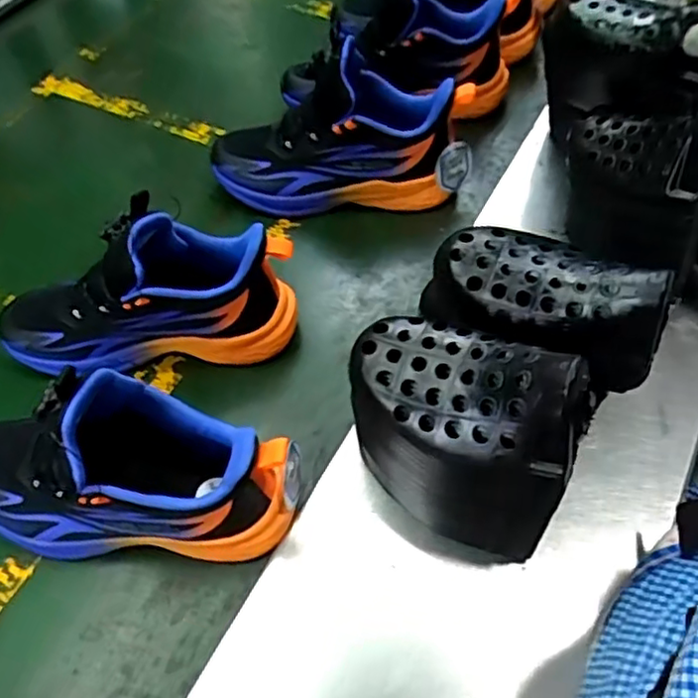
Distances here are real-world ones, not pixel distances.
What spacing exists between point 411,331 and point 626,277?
13.1cm

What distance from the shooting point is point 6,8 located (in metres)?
1.111

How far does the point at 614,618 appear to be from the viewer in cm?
40.7

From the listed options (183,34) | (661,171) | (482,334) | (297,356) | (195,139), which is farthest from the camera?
(183,34)

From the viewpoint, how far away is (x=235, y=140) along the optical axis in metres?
0.682

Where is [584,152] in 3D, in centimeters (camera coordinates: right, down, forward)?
(19.9, -16.6, 55.0)

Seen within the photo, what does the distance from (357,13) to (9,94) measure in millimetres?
693

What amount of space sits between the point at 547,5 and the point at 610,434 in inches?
26.35

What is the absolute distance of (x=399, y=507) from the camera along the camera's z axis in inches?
18.51

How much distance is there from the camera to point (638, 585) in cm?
41.2

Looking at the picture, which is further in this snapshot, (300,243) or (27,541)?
(300,243)

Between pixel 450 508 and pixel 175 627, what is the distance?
211 mm

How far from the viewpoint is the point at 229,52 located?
1086 mm

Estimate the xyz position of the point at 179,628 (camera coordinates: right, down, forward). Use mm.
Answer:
(-118, 195, 455)

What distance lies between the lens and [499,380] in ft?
1.208

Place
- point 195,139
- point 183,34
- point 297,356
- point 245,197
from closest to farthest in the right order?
point 297,356 < point 245,197 < point 195,139 < point 183,34

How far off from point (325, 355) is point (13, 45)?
3.132 feet

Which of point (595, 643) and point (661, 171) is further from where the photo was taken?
point (661, 171)

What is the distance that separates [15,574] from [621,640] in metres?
0.423

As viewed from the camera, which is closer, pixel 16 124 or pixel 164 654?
pixel 164 654

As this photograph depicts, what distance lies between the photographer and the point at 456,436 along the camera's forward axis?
1.243ft

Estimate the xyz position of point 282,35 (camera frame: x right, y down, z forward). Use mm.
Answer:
(-103, -485, 1004)

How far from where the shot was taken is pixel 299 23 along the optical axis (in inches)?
38.42
